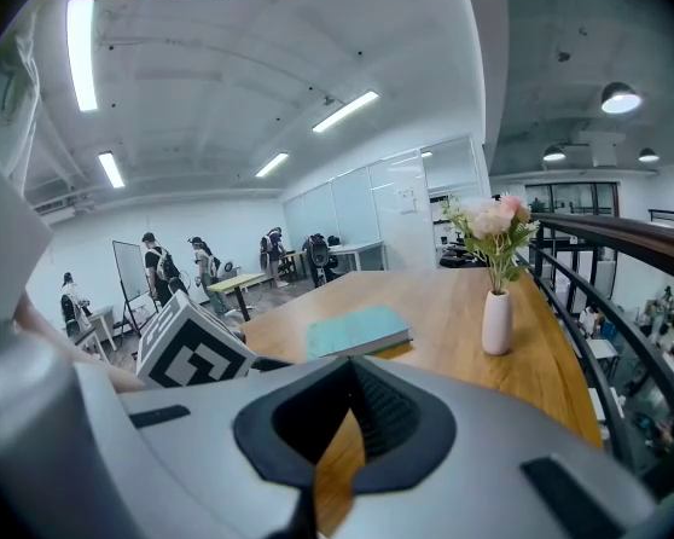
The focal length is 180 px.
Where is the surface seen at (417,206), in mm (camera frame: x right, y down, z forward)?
(1445, -1157, 3006)

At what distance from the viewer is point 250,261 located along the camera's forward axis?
4.941m

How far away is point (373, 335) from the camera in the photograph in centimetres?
39.5

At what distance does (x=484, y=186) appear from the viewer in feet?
6.927

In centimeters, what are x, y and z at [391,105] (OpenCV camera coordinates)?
(91.5, -288.1, 245.1)

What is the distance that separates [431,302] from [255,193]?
5786 mm

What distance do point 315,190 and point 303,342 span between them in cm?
451.4

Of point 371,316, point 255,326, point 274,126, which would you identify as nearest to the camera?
point 371,316

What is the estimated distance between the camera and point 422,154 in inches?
107.20

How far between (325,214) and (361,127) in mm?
2131

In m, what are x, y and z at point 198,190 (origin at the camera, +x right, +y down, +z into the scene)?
(-3.750, -2.107, 4.066)

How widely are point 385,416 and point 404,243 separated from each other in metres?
3.564

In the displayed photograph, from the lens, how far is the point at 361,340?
387 millimetres

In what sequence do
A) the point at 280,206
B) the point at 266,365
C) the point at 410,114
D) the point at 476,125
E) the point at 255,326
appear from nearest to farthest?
the point at 266,365 → the point at 255,326 → the point at 476,125 → the point at 410,114 → the point at 280,206

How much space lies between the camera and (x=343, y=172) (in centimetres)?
377.9

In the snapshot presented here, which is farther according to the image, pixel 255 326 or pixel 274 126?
pixel 274 126

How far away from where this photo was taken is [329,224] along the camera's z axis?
14.367ft

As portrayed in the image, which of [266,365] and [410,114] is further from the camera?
[410,114]

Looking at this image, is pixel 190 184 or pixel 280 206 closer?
pixel 190 184

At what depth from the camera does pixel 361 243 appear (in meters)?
3.809

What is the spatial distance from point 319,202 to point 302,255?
60.41 inches

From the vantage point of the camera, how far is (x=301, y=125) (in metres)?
3.113

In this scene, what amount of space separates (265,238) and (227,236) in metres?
1.163
